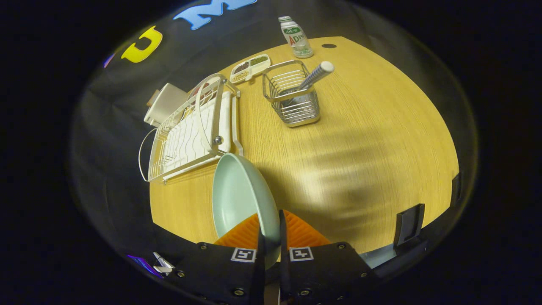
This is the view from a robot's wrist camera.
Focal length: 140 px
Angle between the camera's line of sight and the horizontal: 61 deg
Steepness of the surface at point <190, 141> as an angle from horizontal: 1 deg
